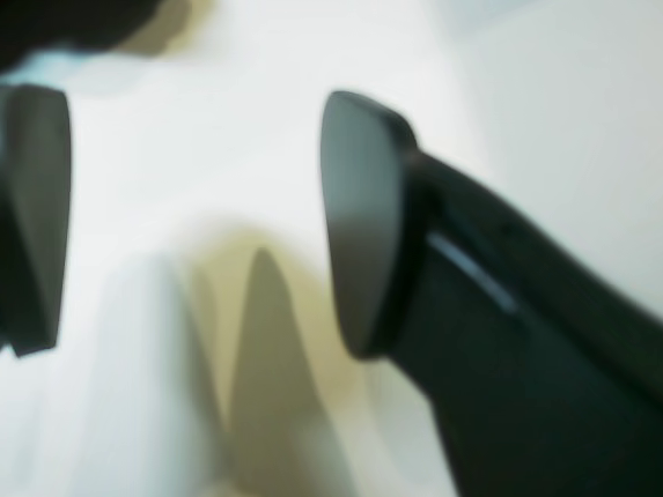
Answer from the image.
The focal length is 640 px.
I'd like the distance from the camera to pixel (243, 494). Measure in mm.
127
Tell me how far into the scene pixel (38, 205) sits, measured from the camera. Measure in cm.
8.2
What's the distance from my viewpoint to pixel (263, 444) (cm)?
13.0
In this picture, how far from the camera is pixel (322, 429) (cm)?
13.3
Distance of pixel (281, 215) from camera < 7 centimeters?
nope
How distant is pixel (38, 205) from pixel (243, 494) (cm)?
7.3
